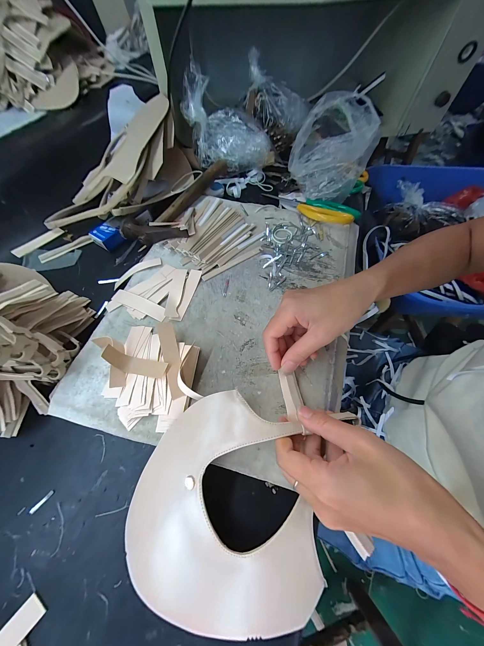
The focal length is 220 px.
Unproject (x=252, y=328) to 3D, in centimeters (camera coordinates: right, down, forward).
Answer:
(1.3, 0.7, 28.5)

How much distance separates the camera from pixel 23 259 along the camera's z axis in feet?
1.24

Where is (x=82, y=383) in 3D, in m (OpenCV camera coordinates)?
(-0.181, 0.068, 0.253)

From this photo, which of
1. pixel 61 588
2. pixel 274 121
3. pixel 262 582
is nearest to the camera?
pixel 262 582

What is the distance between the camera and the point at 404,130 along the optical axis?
0.56 m

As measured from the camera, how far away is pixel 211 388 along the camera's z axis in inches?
9.80

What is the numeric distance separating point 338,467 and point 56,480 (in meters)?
0.28

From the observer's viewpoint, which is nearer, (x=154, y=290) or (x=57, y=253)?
(x=154, y=290)

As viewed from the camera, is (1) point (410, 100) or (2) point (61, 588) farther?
(1) point (410, 100)

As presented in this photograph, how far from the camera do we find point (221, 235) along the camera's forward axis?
347mm

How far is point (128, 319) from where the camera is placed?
293 millimetres

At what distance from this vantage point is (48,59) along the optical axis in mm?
489

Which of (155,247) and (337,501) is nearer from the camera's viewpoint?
(337,501)

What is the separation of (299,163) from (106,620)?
2.033ft

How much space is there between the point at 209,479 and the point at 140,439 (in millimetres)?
81

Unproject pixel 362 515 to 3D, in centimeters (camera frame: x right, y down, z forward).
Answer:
(7.8, 12.4, 14.4)

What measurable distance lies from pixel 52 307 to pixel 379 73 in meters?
0.81

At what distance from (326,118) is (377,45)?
1.049ft

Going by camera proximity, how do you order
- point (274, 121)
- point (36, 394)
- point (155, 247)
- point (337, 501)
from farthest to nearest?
point (274, 121), point (155, 247), point (36, 394), point (337, 501)

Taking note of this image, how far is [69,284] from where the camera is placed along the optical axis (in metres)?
0.35

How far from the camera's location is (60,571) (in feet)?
0.65

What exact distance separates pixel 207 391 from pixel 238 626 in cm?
17.4

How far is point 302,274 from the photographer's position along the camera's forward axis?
326mm
